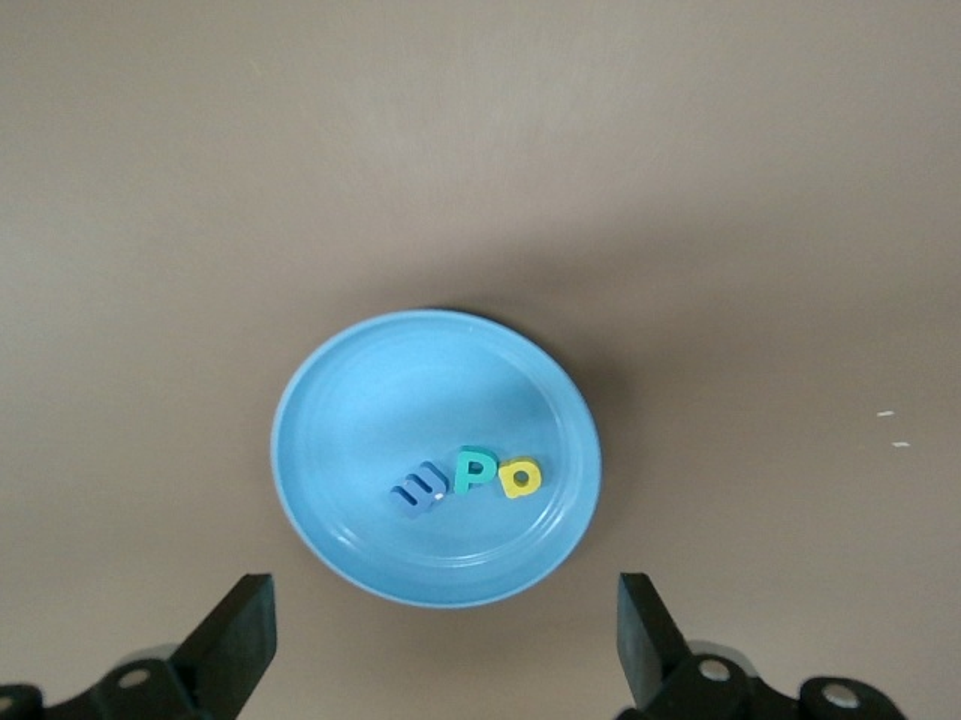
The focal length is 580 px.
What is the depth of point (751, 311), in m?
0.334
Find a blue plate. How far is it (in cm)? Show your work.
Position in the image: (412, 386)
Opposite edges: (272, 459), (599, 459)
Size in pixels = 599 - 272 = 327 px
True size ≈ 19.7 cm
Depth = focal length · true size / size in pixels = 580 · 19.7 / 327 = 34.9 cm
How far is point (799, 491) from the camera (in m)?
0.366
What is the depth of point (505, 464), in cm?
36.2
